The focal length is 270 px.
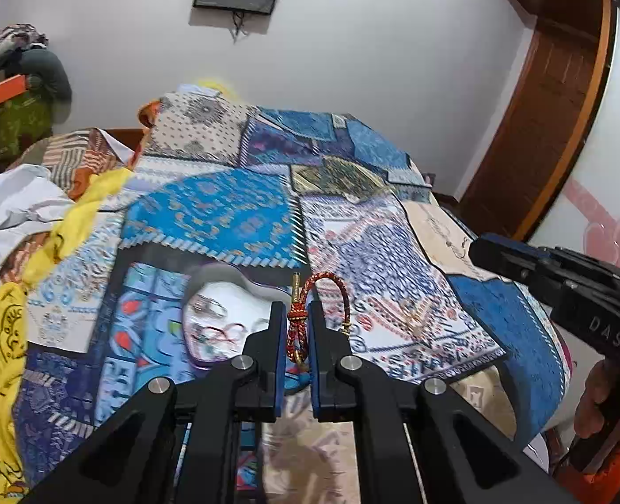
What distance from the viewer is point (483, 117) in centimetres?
167.6

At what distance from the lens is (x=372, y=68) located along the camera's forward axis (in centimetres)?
130.7

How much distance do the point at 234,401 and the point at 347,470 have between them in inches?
5.10

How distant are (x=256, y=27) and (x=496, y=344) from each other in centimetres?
153.0

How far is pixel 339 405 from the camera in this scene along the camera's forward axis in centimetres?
6.7

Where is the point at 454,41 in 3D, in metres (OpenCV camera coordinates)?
(0.982, -1.373, 1.203)

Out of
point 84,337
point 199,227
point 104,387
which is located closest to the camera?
point 104,387

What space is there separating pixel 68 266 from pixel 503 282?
0.602m

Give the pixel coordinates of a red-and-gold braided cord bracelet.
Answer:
[325,286]

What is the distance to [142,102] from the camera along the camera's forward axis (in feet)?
3.648

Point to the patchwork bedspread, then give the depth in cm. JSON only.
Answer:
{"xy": [226, 216], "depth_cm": 32.7}

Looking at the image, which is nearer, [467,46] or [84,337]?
[84,337]

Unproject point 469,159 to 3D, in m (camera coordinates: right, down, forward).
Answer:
(1.389, -0.780, 1.968)

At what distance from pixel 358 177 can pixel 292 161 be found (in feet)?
0.487

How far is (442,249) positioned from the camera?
1.281ft

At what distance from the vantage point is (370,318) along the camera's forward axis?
229mm

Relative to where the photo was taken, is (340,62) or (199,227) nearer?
(199,227)

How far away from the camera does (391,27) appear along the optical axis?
44.05 inches

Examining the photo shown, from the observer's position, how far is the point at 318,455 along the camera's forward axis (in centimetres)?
13.9
